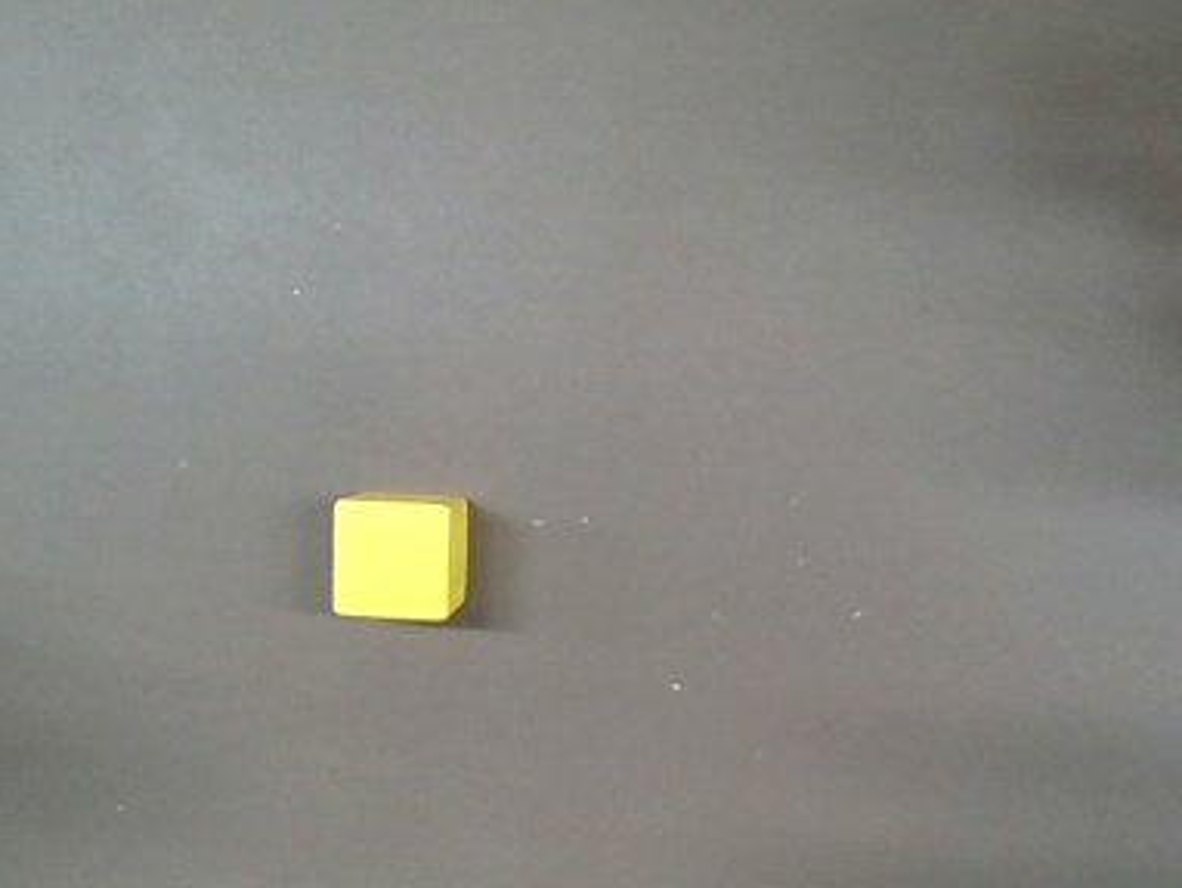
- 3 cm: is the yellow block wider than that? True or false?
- true
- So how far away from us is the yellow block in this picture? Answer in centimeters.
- about 49 cm
